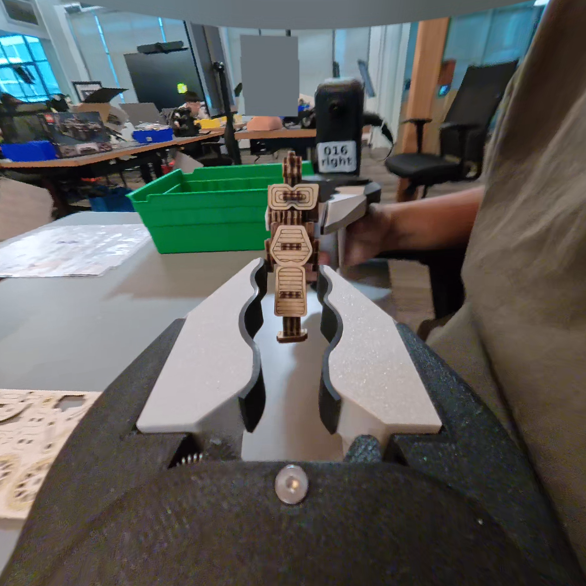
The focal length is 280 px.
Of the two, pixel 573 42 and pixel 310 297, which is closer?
pixel 573 42

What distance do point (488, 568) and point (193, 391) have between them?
0.063 m

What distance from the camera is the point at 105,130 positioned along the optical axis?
2188 mm

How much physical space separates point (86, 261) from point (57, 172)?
2218 millimetres

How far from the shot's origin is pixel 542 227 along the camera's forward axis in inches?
6.07

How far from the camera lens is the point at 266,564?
0.137 ft

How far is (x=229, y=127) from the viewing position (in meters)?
1.207

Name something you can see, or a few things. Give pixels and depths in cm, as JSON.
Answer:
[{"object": "green bin", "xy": [208, 216], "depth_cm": 44.2}, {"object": "grey table", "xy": [50, 319], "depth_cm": 35.1}, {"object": "paper sheet", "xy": [57, 249], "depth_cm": 53.6}]

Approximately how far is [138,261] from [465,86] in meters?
2.474

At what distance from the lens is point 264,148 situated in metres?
1.814

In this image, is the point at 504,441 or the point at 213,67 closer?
the point at 504,441

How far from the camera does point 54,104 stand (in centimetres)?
319.8

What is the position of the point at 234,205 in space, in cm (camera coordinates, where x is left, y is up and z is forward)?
(8.7, 13.2, 43.0)

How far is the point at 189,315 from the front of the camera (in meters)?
0.097

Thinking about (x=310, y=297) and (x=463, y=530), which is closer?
(x=463, y=530)

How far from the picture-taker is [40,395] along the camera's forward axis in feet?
0.829

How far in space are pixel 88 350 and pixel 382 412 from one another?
331mm

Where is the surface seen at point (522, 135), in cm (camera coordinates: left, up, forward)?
(-15.9, 11.0, 19.4)
